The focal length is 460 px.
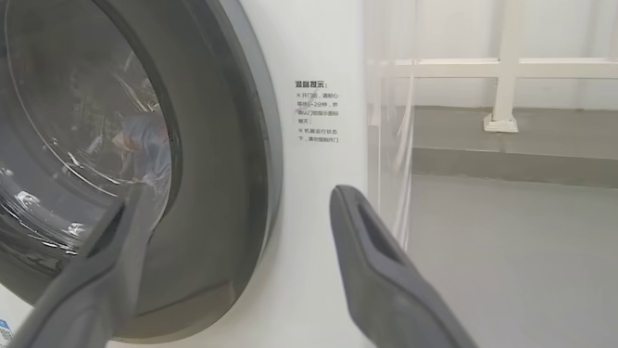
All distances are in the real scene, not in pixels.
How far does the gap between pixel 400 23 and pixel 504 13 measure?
68.7 centimetres

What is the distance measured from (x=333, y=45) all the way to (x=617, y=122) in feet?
3.587

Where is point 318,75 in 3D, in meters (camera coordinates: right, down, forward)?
(0.006, -0.066, 0.304)

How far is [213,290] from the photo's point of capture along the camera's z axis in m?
0.380

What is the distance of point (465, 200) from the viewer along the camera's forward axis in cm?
106.0

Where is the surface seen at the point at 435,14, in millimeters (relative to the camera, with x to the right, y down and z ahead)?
(285, -365, 1058)

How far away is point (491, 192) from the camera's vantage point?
3.567ft

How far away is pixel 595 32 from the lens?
1.023 metres

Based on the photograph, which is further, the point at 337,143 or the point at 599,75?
the point at 599,75

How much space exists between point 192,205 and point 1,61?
12.53 inches

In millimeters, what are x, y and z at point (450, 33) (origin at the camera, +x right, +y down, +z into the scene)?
(320, -322, 1071)

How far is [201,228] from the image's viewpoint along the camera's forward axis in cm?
36.0

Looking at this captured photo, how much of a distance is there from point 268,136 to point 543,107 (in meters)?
1.069

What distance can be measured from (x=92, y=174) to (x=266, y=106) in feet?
1.096

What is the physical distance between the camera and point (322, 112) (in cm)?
31.8

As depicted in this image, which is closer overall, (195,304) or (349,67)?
(349,67)

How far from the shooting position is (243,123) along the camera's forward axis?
303 mm

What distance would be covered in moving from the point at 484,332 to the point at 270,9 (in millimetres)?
657

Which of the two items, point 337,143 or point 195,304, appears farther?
point 195,304

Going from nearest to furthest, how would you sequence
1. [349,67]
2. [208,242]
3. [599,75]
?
[349,67] < [208,242] < [599,75]

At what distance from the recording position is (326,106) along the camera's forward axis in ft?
1.033

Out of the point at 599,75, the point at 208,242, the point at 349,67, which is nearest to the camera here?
the point at 349,67

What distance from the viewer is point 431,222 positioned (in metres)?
1.003
